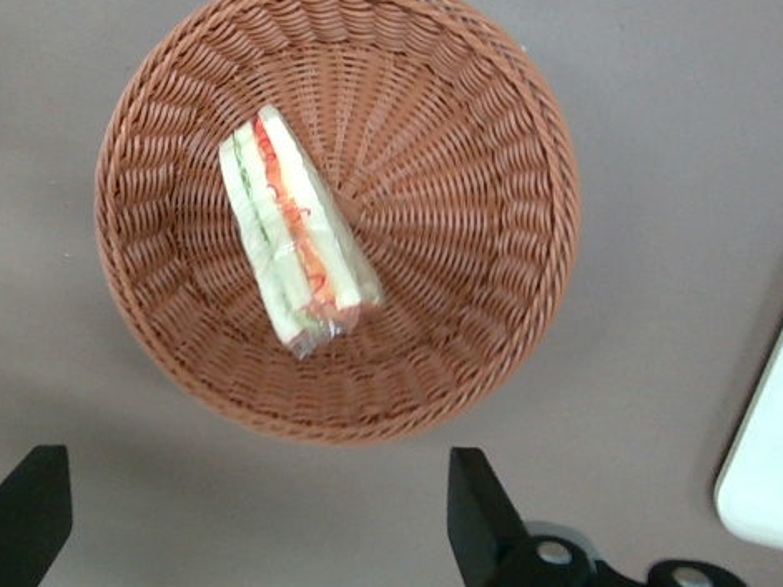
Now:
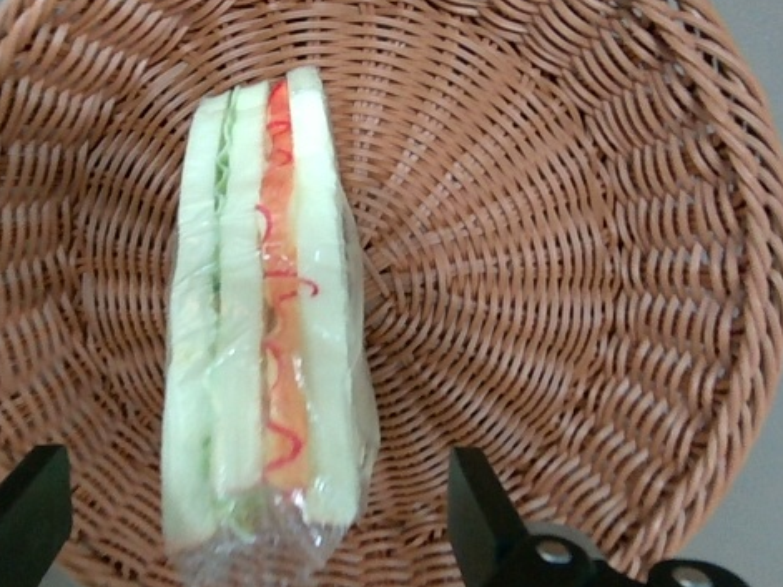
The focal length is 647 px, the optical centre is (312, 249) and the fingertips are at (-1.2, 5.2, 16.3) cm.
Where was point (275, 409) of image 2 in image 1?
[309, 269]
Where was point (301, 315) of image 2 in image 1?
[305, 224]
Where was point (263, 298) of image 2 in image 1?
[285, 225]
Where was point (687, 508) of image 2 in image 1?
[533, 324]
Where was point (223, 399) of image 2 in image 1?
[284, 272]
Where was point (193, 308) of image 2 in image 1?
[255, 243]
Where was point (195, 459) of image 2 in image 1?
[281, 303]
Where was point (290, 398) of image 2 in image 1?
[312, 261]
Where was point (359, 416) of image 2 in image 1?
[356, 264]
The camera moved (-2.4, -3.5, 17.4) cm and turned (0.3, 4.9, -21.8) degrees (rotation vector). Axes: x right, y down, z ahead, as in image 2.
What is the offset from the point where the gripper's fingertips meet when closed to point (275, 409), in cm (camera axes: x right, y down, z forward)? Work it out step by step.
Same point in image 1: (309, 269)
Lens distortion: small
Corrected for the turn = (309, 269) rotated by (-0.3, -4.9, 21.8) degrees = (247, 259)
Shift in y = 259 − 409 = -150 px
Pixels from centre = 259 − 249 = 10 px
Depth = (focal length × move down − pixels from centre × move ahead) ÷ shift = (647 × (-3.5) − 10 × 17.4) ÷ (-150) = (-2264.5 − 174) ÷ (-150) = -2438.5 ÷ (-150) = 16.3 cm
Right of the camera = (x − centre x) × depth ÷ focal length = (275 − 312) × 16.3 ÷ 647 = -0.9 cm
Down from the camera = (y − centre y) × depth ÷ focal length = (409 − 249) × 16.3 ÷ 647 = 4.0 cm
Offset = (right, down, depth) − fingertips = (-0.9, 4.0, 16.3) − (-1.2, 5.2, 16.3) = (0.3, -1.2, 0.0) cm
Between the fingers? maybe
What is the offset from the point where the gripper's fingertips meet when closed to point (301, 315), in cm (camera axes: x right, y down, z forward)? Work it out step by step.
Same point in image 1: (305, 224)
Lens distortion: small
Corrected for the turn = (305, 224) rotated by (-0.3, -4.9, 21.8) degrees = (260, 216)
Shift in y = 216 − 315 = -99 px
Pixels from centre = 216 − 249 = -33 px
Depth = (focal length × move down − pixels from centre × move ahead) ÷ shift = (647 × (-3.5) − (-33) × 17.4) ÷ (-99) = (-2264.5 − (-574.2)) ÷ (-99) = -1690.3 ÷ (-99) = 17.1 cm
Right of the camera = (x − centre x) × depth ÷ focal length = (301 − 312) × 17.1 ÷ 647 = -0.3 cm
Down from the camera = (y − centre y) × depth ÷ focal length = (315 − 249) × 17.1 ÷ 647 = 1.7 cm
Offset = (right, down, depth) − fingertips = (-0.3, 1.7, 17.1) − (-1.2, 5.2, 16.3) = (0.9, -3.5, 0.8) cm
Between the fingers? no
